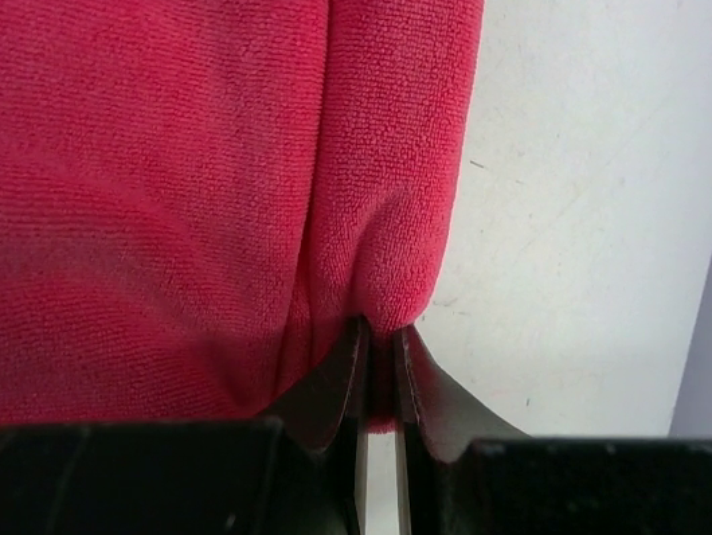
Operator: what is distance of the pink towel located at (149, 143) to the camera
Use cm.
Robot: 11 cm
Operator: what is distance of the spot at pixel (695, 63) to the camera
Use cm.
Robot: 36 cm
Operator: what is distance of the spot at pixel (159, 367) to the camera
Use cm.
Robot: 12 cm
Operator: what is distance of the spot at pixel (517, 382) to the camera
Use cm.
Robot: 27 cm
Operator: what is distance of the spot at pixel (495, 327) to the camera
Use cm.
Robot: 25 cm
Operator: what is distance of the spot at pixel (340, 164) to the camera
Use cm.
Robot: 13 cm
